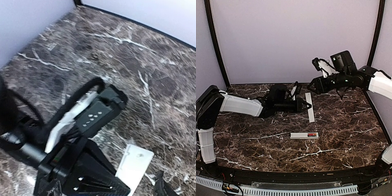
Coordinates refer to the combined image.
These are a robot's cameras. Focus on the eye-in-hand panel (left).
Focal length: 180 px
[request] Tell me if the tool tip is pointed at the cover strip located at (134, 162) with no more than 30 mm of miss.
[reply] Nope
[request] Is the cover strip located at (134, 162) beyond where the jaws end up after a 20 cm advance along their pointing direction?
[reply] Nope
